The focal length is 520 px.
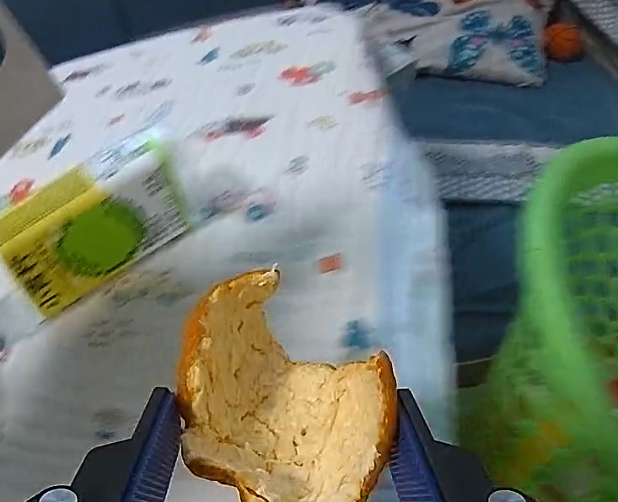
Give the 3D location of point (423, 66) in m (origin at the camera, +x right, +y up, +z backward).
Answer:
(0.227, 0.362, -0.957)

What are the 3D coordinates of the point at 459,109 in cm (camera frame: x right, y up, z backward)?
(27.2, 25.7, -88.8)

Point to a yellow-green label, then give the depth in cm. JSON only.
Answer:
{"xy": [74, 240], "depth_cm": 23.9}

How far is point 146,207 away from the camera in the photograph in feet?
0.842

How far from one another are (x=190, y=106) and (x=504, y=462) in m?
0.334

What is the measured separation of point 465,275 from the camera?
2.018 ft

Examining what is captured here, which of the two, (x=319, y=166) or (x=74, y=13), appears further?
(x=74, y=13)

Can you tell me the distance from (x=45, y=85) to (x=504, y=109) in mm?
887

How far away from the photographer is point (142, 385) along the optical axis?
0.217 m

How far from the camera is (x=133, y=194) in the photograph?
0.249 metres

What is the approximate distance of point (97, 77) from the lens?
480 millimetres

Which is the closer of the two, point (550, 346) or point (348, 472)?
point (348, 472)

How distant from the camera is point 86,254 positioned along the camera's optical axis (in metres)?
0.246

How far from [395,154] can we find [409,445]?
9.25 inches

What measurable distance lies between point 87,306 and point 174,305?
5.2 centimetres

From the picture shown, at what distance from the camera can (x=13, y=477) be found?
189 millimetres

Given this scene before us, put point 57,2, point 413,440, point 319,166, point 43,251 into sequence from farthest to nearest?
point 57,2, point 319,166, point 43,251, point 413,440

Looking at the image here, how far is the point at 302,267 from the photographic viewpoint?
0.248m
